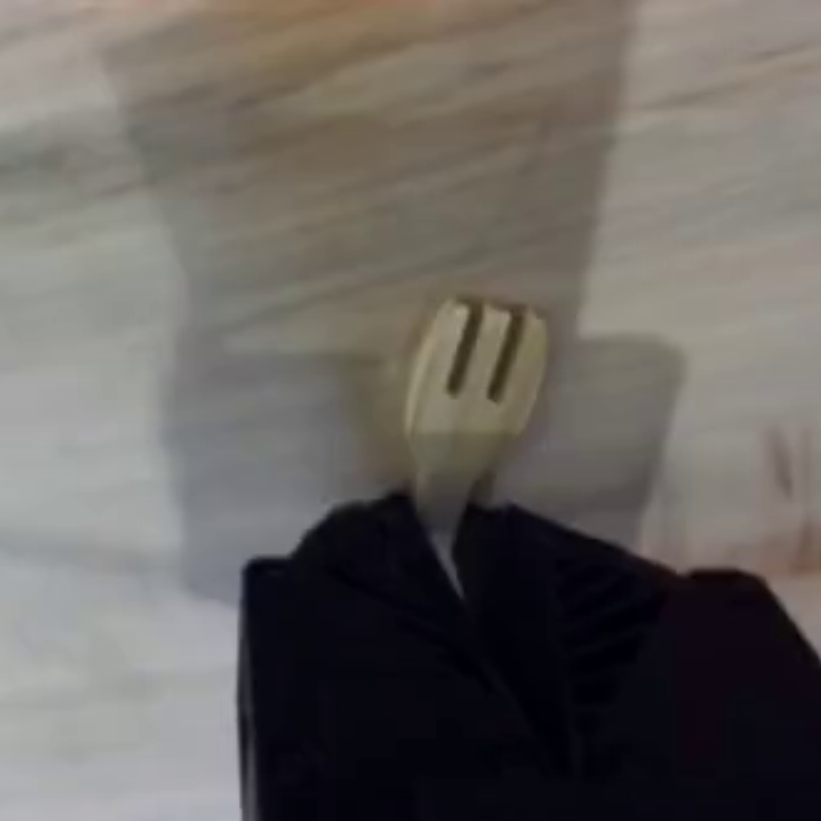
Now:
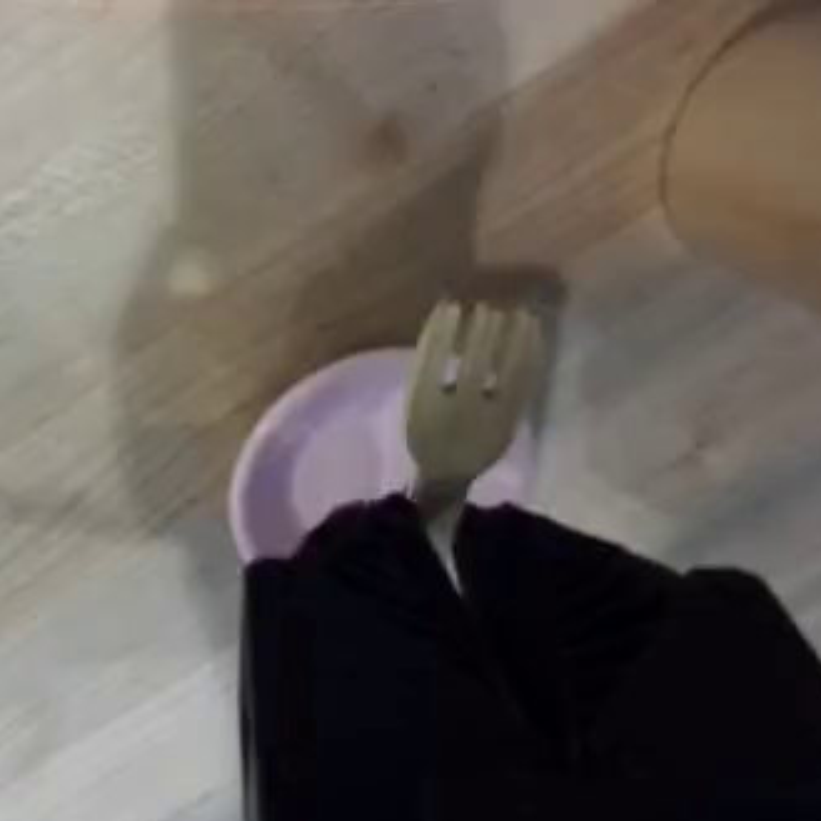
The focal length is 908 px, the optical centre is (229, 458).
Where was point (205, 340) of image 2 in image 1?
out of view
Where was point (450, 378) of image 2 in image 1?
moved
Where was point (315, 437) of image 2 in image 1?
out of view
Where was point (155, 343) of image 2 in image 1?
out of view
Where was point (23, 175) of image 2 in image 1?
out of view
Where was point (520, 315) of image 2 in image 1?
moved
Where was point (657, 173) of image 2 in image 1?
out of view
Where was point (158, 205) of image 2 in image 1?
out of view
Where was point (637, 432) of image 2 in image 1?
out of view
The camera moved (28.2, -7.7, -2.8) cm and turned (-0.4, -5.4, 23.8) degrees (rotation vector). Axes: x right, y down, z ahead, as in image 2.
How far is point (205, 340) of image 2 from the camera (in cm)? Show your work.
Match in image 1: out of view, so can't triangulate
Estimated depth ≈ 21.6 cm
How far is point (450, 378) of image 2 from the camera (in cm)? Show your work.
Match in image 1: it moved, so can't triangulate
Estimated depth ≈ 18.7 cm
